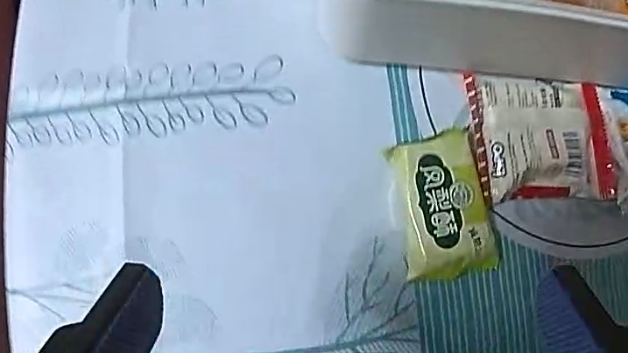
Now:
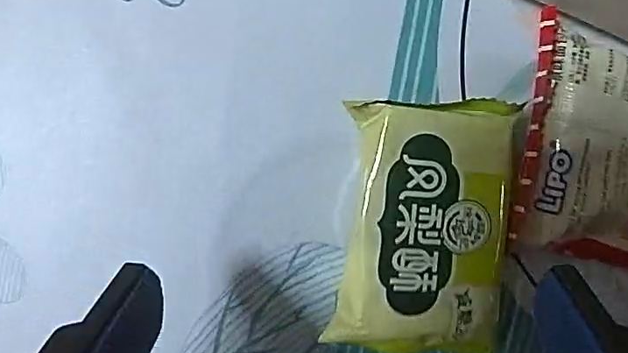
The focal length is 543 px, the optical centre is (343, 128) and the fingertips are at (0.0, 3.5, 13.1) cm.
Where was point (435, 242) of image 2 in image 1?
[449, 206]
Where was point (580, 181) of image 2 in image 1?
[511, 155]
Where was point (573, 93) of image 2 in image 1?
[492, 112]
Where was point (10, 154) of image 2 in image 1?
[183, 244]
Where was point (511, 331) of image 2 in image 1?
[503, 249]
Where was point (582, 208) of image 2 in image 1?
[516, 169]
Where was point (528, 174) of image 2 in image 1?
[483, 160]
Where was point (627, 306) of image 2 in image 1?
[564, 220]
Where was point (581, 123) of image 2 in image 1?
[501, 125]
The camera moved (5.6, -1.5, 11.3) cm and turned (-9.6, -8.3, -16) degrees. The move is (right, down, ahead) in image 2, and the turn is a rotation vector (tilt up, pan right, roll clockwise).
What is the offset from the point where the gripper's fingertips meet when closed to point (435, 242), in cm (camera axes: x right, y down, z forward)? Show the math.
Same point in image 1: (449, 206)
Lens distortion: small
Without the rotation = (449, 206) rotated by (9.6, 8.3, 16) degrees = (517, 155)
Parallax in y = 155 − 242 = -87 px
Pixels from centre = 155 − 128 = 27 px
Depth = (focal length × move down − pixels from centre × move ahead) ÷ parallax = (543 × (-1.5) − 27 × 11.3) ÷ (-87) = (-814.5 − 305.1) ÷ (-87) = -1119.6 ÷ (-87) = 12.9 cm
Right of the camera = (x − centre x) × depth ÷ focal length = (435 − 343) × 12.9 ÷ 543 = 2.2 cm
Down from the camera = (y − centre y) × depth ÷ focal length = (242 − 128) × 12.9 ÷ 543 = 2.7 cm
Offset = (right, down, depth) − fingertips = (2.2, 2.7, 12.9) − (0.0, 3.5, 13.1) = (2.2, -0.8, -0.2) cm
Between the fingers? maybe
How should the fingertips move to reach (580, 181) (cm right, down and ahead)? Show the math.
Same point in image 1: (511, 155)
Lens distortion: large, but it mostly cancels out here
Without the rotation = (511, 155) rotated by (9.6, 8.3, 16) degrees = (599, 123)
Parallax in y = 123 − 181 = -58 px
Pixels from centre = 123 − 128 = -5 px
Depth = (focal length × move down − pixels from centre × move ahead) ÷ parallax = (543 × (-1.5) − (-5) × 11.3) ÷ (-58) = (-814.5 − (-56.5)) ÷ (-58) = -758 ÷ (-58) = 13.1 cm
Right of the camera ≈ 6.2 cm
Down from the camera ≈ 1.4 cm
Offset = (right, down, depth) − fingertips = (6.2, 1.4, 13.1) − (0.0, 3.5, 13.1) = (6.2, -2.1, 0.0) cm
Between the fingers? no
